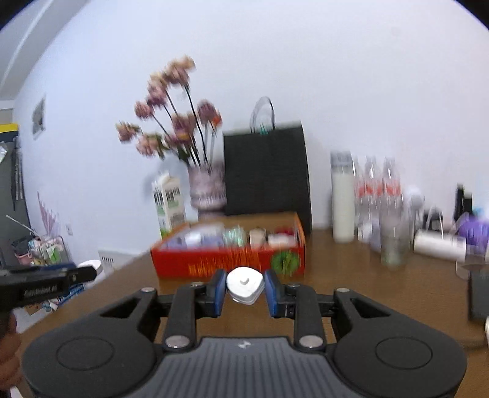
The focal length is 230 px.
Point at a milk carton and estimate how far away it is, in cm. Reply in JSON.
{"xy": [168, 202], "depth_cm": 67.5}
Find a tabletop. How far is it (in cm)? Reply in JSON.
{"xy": [351, 275], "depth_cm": 39.8}
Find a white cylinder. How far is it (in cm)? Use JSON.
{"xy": [439, 246], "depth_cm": 38.6}
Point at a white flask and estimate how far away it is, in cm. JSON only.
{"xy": [343, 196], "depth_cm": 54.8}
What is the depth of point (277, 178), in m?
0.635
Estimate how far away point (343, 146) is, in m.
0.645
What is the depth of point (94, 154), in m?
1.024
